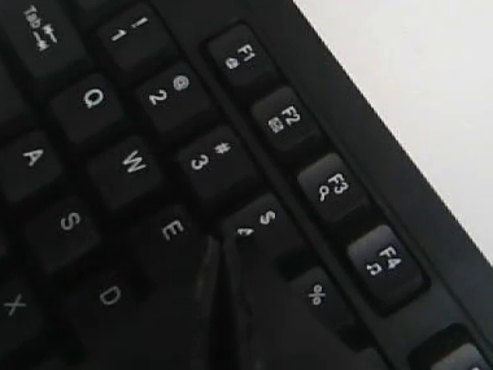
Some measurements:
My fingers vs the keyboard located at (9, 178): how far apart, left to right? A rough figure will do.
Left 5 centimetres
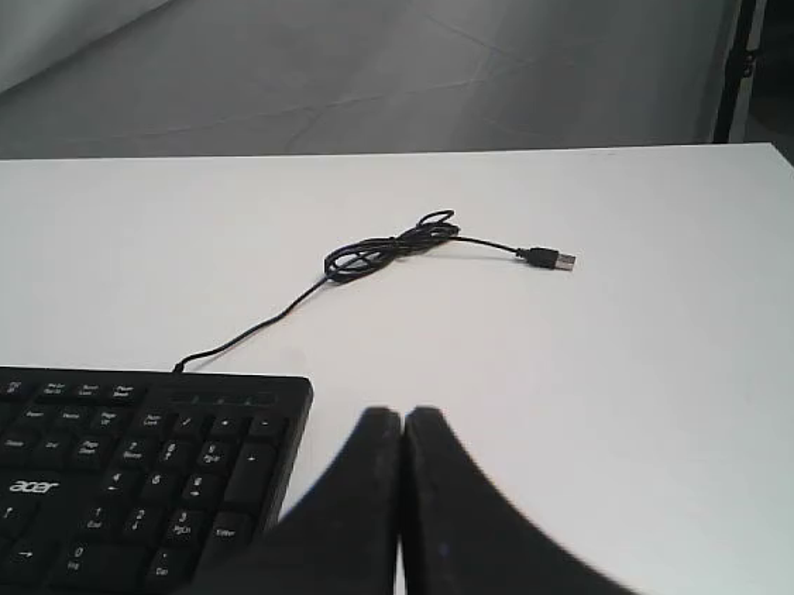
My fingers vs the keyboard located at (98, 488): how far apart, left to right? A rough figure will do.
Left 13 centimetres
